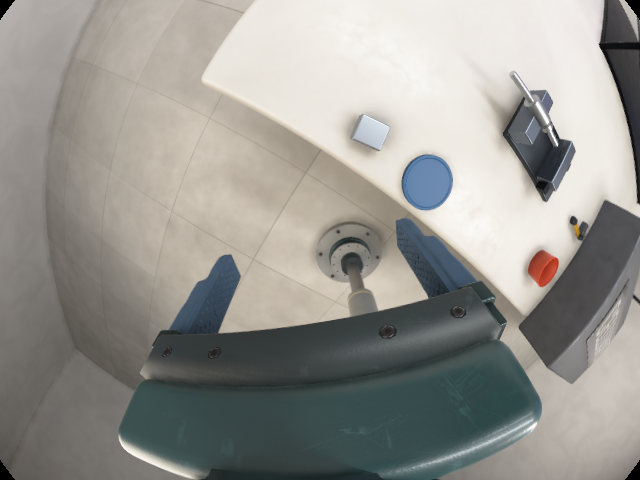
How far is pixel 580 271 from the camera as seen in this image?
0.430m

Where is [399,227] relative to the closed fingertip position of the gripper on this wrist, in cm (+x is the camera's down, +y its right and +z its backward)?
(-1.4, 5.2, 1.7)

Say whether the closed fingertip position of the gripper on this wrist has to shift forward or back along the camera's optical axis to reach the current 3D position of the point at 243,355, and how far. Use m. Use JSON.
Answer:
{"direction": "back", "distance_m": 0.095}

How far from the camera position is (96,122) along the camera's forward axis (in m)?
0.916

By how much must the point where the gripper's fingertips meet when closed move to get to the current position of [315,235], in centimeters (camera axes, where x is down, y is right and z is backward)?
(-3.2, -2.1, -115.7)

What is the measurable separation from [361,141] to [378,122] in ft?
0.134

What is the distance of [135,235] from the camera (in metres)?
1.284

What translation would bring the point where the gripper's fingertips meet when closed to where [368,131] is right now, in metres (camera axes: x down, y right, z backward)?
(-0.172, 0.078, -0.172)

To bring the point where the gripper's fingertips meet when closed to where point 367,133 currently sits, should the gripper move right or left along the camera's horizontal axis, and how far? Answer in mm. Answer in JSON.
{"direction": "right", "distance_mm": 77}

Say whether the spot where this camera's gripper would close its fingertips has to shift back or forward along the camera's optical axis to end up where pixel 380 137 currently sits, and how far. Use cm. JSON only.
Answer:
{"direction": "forward", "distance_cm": 17.6}

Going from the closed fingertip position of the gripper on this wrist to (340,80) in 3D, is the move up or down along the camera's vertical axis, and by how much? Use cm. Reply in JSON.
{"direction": "up", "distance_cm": 26.2}

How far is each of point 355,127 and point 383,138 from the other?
0.152ft

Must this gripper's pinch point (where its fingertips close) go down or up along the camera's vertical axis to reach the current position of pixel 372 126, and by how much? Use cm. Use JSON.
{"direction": "up", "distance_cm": 17.9}

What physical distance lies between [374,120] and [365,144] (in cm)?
4.1

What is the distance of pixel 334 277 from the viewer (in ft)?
4.524

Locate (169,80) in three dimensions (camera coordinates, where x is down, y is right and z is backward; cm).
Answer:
(-87.9, -82.9, -88.8)

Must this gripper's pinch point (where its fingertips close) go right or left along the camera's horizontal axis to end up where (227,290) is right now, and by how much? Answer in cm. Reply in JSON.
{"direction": "left", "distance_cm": 5.3}

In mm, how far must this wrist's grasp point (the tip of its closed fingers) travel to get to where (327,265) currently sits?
1198

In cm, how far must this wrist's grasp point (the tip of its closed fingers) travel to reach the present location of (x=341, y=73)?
31.8

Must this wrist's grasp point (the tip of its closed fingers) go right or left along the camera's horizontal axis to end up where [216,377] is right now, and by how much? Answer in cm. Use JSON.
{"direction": "left", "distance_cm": 2.4}
